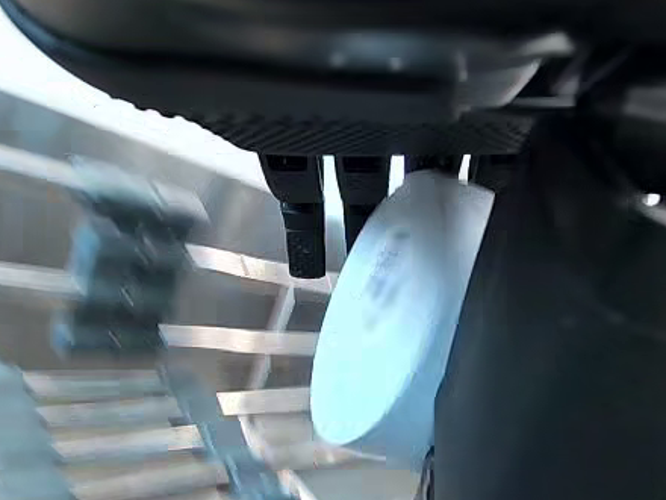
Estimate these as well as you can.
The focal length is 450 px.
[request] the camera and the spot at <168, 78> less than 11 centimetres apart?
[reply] Yes.
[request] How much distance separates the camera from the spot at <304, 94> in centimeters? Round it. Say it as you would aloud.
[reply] Six centimetres.
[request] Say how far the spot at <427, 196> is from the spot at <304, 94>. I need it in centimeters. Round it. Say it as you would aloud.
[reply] Five centimetres.
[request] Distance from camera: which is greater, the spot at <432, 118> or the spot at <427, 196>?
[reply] The spot at <427, 196>.
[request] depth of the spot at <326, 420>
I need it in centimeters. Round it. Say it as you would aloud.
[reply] Ten centimetres.
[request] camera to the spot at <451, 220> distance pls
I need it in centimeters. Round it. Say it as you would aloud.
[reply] Nine centimetres.
